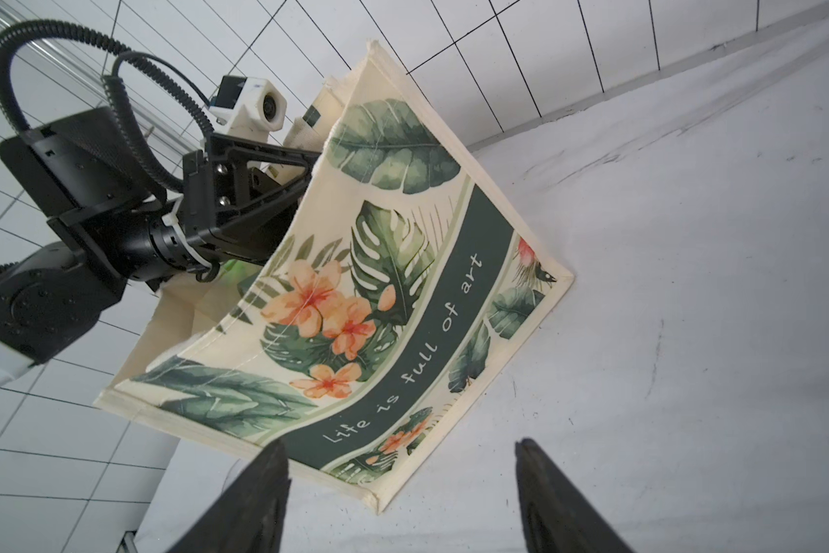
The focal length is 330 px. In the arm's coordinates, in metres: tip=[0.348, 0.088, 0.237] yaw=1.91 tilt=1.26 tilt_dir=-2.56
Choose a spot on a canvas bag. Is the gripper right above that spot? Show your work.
Canvas bag: at (409, 282)
Where the gripper would land: (594, 527)
Error right in the picture ≈ -0.045 m
Error up in the picture ≈ 0.123 m
Picture right, in the arm's axes = (cos(yaw), sin(yaw)) = (cos(1.91), sin(1.91)) = (-0.333, 0.943)
Picture up, in the arm's axes = (-sin(yaw), cos(yaw)) = (-0.943, -0.333)
Move = error right × picture right + error up × picture up = -0.045 × (-0.333, 0.943) + 0.123 × (-0.943, -0.333) = (-0.101, -0.083) m
Target = tip + move = (0.348, 0.088) + (-0.101, -0.083) = (0.247, 0.005) m
Length of the move = √((-0.101)² + (-0.083)²) = 0.131 m
Lined up (within 0.02 m)? 0.131 ≥ 0.02, so no
